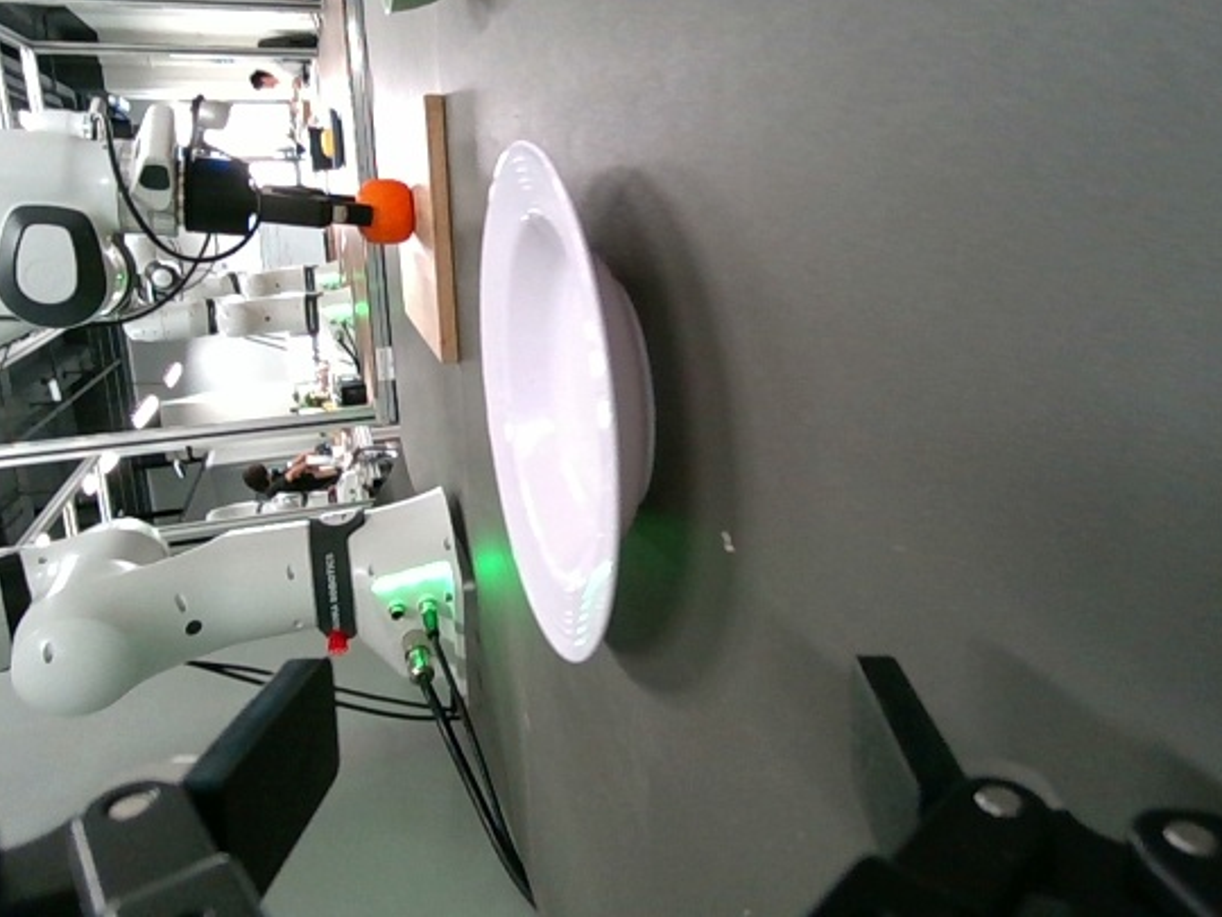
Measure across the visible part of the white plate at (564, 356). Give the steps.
Physical size ≈ 17.9 cm
Edges: (541, 152), (596, 647)
Apparent size = √((596 − 541)² + (647 − 152)²) = 498 px
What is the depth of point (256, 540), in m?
0.855
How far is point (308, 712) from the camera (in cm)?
13.9
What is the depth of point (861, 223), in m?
0.201
